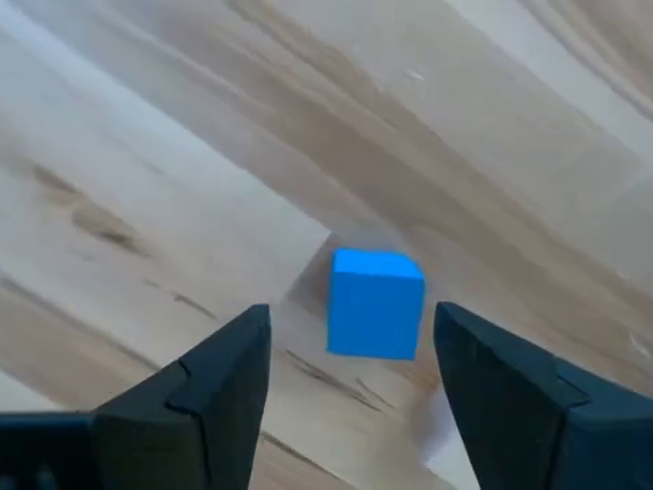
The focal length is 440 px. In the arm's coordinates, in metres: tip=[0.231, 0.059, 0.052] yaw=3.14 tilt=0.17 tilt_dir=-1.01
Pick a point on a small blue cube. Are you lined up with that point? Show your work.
Small blue cube: pixel (378, 281)
Where the gripper would land: (359, 281)
Error right in the picture ≈ 0.006 m
Error up in the picture ≈ 0.000 m
Picture right, in the arm's axes = (cos(yaw), sin(yaw)) = (cos(3.14), sin(3.14)) = (-1.000, 0.002)
Picture up, in the arm's axes = (-sin(yaw), cos(yaw)) = (-0.002, -1.000)
Move = error right × picture right + error up × picture up = 0.006 × (-1.000, 0.002) + 0.000 × (-0.002, -1.000) = (-0.006, 0.000) m
Goal = tip + move = (0.231, 0.059) + (-0.006, 0.000) = (0.225, 0.059) m
Length of the move = √((-0.006)² + 0.000²) = 0.006 m
Lined up (within 0.02 m)? 0.006 < 0.02, so yes
